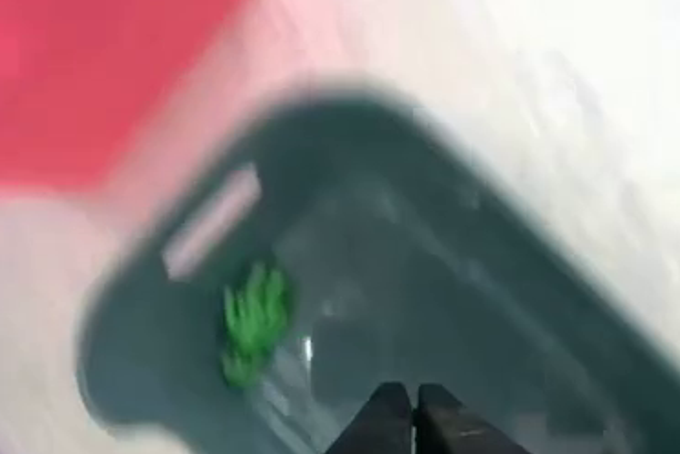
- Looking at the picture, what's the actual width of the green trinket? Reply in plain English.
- Around 0.8 inches, I'd say.
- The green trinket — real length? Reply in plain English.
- Looks like 1.5 inches.
